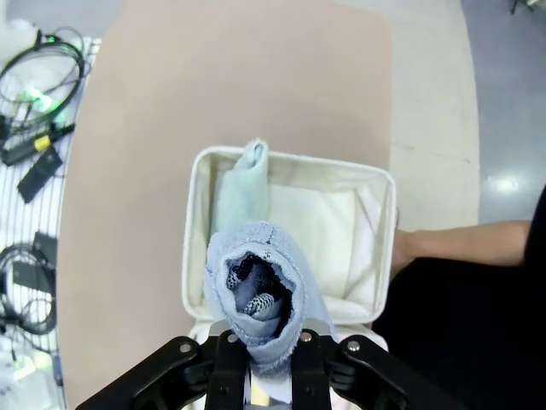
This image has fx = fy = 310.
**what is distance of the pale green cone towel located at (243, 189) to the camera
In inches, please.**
13.4 inches

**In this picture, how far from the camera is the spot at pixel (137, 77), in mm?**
504 millimetres

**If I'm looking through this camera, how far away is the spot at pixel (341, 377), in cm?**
9.4 centimetres

